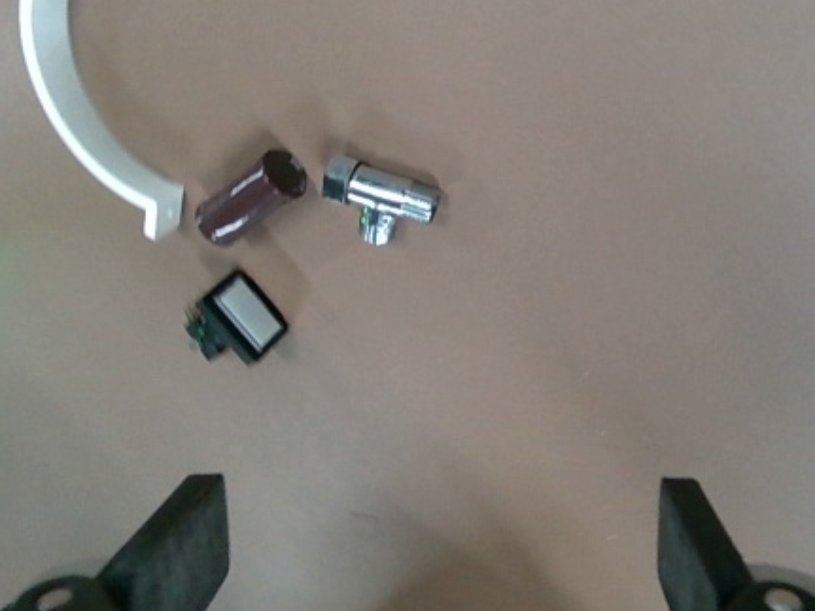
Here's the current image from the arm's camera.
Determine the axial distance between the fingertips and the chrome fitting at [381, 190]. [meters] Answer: Around 0.210 m forward.
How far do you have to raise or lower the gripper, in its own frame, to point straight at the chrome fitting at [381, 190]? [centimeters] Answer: The up/down move of the end effector in its own frame that lines it up with the chrome fitting at [381, 190] is 6.9 cm up.
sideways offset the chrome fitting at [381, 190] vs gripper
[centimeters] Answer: It comes to 4.4 cm left.
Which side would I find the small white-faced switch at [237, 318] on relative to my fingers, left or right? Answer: It's left for the small white-faced switch at [237, 318].
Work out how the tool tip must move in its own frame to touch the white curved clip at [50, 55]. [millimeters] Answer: Go 225 mm left, 141 mm up and 238 mm forward.
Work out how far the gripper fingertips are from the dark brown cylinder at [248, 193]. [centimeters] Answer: I estimate 25.9 cm.
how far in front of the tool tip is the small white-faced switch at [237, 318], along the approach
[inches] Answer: Roughly 10.3 in ahead of the tips.
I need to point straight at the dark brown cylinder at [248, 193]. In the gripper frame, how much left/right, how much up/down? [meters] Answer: It's 0.115 m left and 0.067 m up.
